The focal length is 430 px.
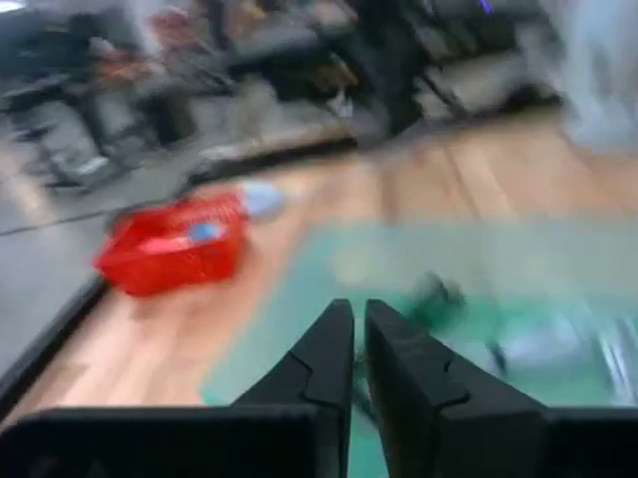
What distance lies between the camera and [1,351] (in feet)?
6.671

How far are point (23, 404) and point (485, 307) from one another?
0.389 metres

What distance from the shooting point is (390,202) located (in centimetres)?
49.5

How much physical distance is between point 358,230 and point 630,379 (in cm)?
28.2

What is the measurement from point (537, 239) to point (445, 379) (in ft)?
1.137

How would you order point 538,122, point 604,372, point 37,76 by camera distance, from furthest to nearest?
point 37,76 → point 538,122 → point 604,372

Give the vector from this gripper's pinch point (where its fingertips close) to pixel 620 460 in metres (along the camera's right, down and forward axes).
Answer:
(0.015, -0.001, -0.074)

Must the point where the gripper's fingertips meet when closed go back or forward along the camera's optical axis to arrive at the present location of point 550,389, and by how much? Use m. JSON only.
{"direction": "forward", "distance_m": 0.138}

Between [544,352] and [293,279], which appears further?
[293,279]

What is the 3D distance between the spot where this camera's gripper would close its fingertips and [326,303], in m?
0.263

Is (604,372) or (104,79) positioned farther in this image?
(104,79)

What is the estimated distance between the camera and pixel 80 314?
45.1 cm

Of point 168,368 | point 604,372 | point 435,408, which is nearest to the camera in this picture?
point 435,408

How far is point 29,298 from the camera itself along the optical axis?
7.878 ft

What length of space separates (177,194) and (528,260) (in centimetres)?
53.2

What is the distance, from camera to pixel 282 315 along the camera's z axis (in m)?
0.374

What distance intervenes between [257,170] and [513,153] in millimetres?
382

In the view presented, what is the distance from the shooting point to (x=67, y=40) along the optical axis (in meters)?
3.357

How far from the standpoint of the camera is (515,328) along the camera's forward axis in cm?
29.2

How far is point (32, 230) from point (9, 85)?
112.1 centimetres

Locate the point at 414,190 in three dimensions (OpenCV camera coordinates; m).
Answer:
(0.111, -0.056, 0.502)

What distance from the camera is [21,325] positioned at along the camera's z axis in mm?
2175

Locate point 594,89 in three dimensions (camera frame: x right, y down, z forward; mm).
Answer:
(297, -161, 461)

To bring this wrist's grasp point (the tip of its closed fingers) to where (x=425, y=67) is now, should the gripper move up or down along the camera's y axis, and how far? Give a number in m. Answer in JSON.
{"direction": "up", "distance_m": 0.201}

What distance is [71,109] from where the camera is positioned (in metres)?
3.623

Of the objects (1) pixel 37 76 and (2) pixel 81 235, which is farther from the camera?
(1) pixel 37 76

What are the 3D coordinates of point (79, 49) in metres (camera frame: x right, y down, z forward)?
(-1.915, -1.512, 3.415)
